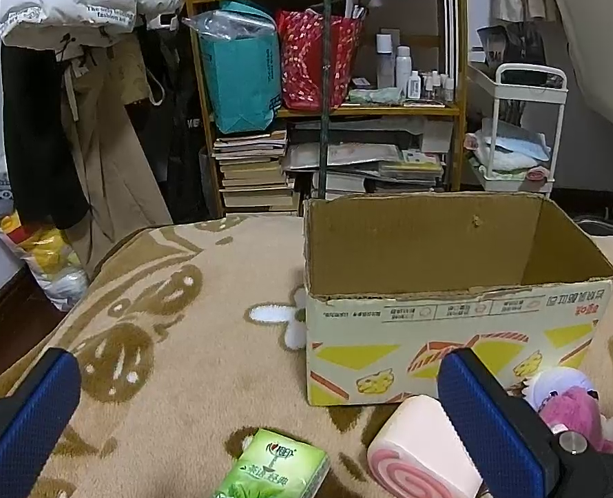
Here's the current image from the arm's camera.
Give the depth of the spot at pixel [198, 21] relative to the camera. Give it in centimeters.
87.1
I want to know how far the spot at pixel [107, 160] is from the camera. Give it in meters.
0.992
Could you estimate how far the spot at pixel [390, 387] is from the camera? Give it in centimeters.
30.6
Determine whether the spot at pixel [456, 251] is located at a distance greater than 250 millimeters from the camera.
Yes.
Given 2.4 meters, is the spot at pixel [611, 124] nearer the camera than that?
Yes.
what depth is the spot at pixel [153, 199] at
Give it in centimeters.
107.5
